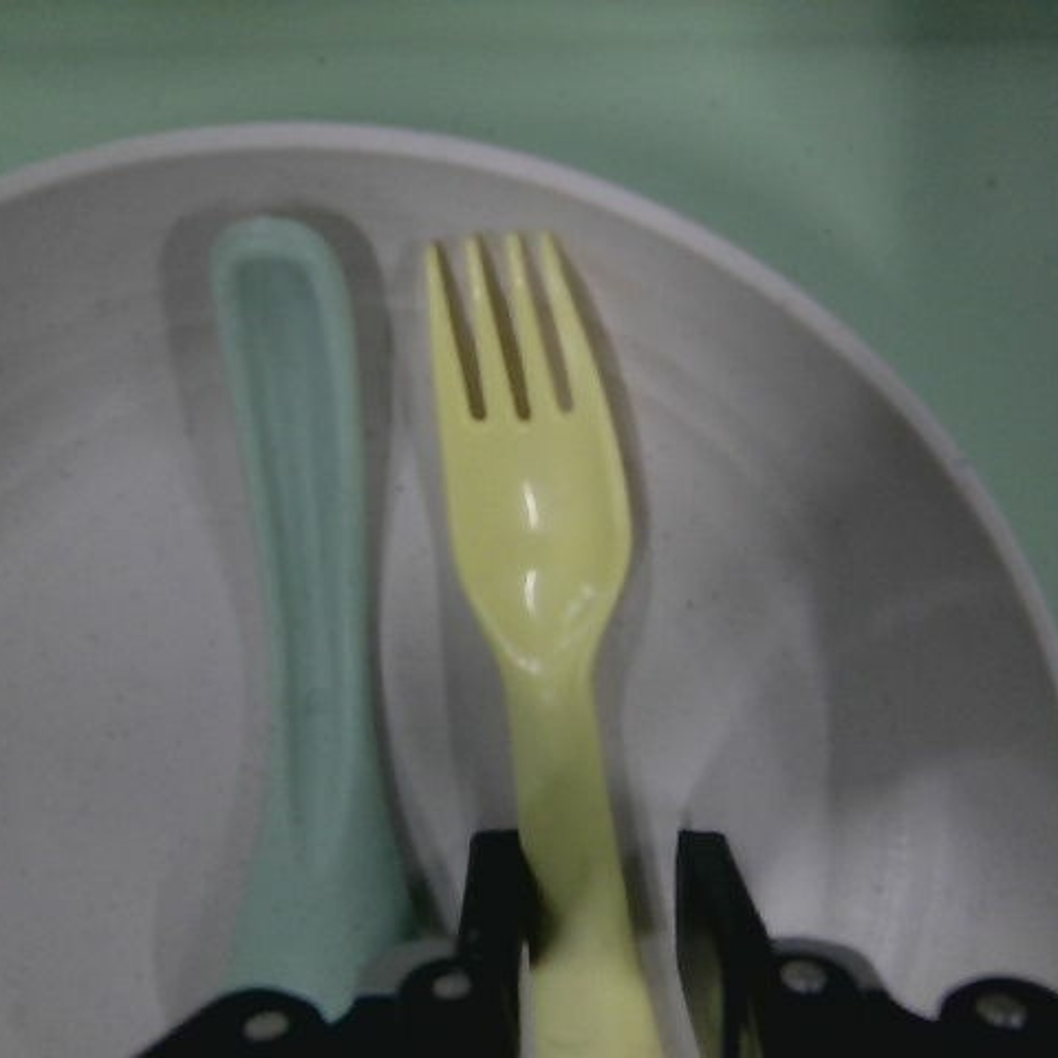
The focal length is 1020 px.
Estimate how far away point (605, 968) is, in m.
0.147
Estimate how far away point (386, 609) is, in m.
0.149
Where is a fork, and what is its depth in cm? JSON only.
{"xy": [534, 479], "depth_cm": 13.6}
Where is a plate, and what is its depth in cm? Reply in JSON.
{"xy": [834, 682], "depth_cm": 15.0}
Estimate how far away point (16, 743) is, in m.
0.149
